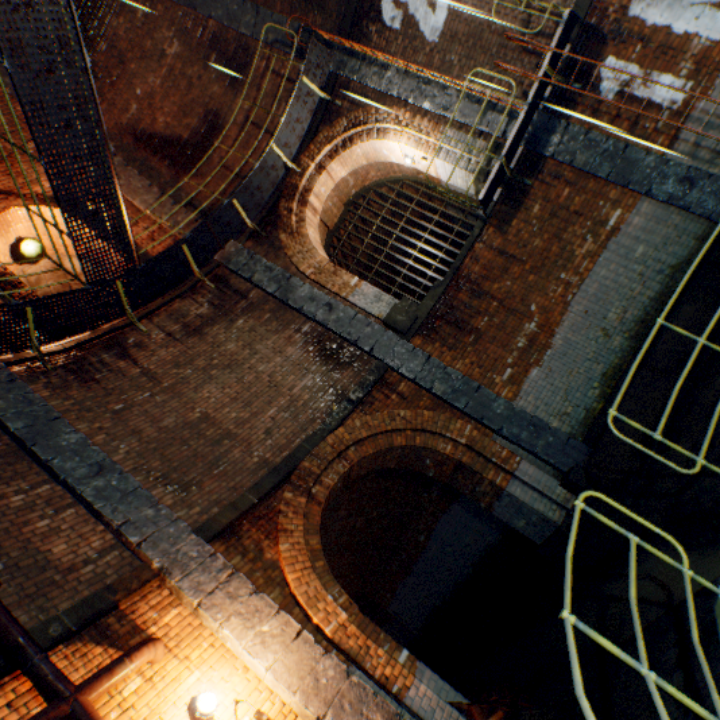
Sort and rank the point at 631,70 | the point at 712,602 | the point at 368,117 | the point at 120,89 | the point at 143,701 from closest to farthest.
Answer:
the point at 712,602
the point at 143,701
the point at 631,70
the point at 368,117
the point at 120,89

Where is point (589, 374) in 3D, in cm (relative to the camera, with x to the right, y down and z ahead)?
(462, 29, 840)

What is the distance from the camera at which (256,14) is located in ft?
36.1

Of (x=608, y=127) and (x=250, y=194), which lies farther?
(x=250, y=194)

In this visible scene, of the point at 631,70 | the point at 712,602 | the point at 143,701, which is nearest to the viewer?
the point at 712,602

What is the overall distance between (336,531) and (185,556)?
6.97m

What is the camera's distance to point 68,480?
20.1ft

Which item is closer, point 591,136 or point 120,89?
point 591,136

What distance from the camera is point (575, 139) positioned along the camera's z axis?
8459mm

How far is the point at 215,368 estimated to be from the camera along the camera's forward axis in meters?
9.02

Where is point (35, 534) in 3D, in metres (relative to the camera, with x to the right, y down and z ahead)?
(-3.97, 2.16, 5.46)

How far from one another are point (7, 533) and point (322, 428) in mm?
4600

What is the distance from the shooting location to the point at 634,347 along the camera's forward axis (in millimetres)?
8277

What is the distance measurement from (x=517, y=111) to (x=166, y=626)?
34.7 ft

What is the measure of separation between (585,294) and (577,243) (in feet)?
3.55

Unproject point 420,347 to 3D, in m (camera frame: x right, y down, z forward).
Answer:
(1.32, -0.26, 9.27)

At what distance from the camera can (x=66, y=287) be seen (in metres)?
11.9

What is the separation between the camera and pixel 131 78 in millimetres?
11619

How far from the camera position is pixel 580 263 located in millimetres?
8771

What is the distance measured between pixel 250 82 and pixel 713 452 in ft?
41.8

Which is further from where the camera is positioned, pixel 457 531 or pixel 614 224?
pixel 457 531

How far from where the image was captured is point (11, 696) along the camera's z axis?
3919 mm

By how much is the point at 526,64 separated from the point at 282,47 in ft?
19.7
